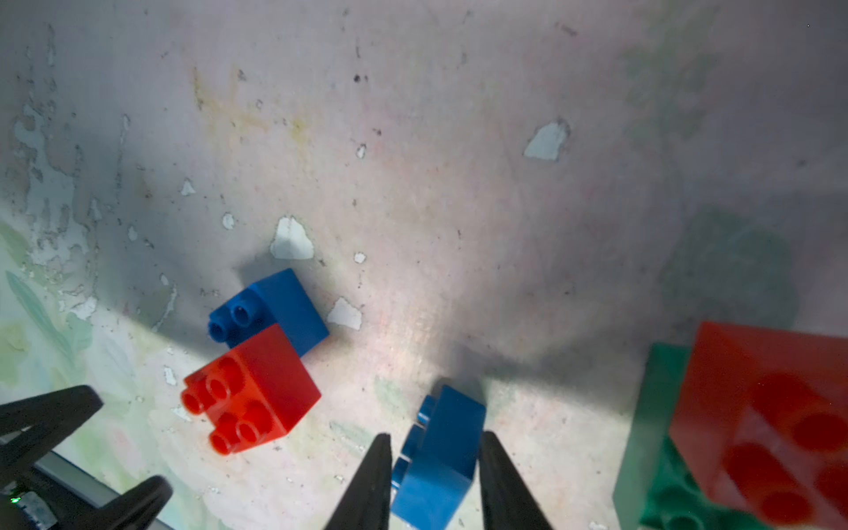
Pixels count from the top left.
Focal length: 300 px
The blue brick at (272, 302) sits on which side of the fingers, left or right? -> Left
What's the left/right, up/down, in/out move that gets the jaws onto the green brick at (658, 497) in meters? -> Right: 0.067 meters / down: 0.006 meters / back: 0.012 meters
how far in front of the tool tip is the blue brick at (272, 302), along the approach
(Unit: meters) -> 0.031 meters
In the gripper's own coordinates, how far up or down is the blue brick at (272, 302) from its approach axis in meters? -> Up: 0.028 meters
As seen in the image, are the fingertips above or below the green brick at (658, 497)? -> Above
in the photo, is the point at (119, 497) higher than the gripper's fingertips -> No
